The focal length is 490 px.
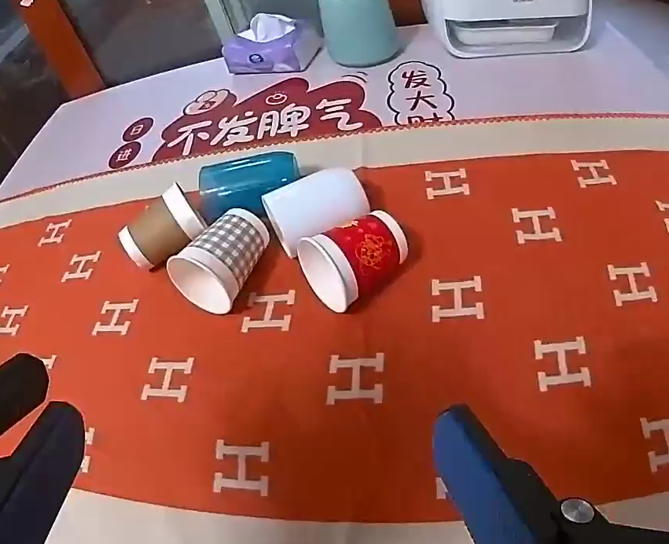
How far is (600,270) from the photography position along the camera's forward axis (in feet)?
1.360

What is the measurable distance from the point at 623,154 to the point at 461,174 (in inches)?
8.45

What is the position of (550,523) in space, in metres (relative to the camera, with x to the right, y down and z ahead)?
(0.043, 0.046, 0.076)

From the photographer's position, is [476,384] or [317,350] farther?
[317,350]

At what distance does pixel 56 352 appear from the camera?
1.543 feet

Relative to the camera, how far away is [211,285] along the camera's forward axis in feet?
1.487

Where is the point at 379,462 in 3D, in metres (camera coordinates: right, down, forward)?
(0.038, 0.145, 0.350)

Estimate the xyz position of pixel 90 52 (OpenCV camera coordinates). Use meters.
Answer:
(-0.496, -0.472, 0.846)

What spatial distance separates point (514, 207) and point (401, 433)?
26.2cm

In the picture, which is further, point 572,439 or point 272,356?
point 272,356

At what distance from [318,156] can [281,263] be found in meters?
0.169

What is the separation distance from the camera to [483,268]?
44.3cm

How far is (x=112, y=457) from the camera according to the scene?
384 mm

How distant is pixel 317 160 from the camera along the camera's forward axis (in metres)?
0.585

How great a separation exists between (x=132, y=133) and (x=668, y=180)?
79.1 centimetres

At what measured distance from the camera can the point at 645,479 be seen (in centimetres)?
29.4

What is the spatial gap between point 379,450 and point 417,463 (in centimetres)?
3.2

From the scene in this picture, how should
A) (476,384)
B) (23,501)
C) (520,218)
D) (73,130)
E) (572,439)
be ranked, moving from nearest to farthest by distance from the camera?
(23,501) < (572,439) < (476,384) < (520,218) < (73,130)

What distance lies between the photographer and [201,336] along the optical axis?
1.484ft

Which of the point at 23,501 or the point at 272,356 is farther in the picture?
the point at 272,356

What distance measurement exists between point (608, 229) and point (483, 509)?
441mm

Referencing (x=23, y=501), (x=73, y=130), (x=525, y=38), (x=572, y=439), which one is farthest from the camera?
(x=73, y=130)

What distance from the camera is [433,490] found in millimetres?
329
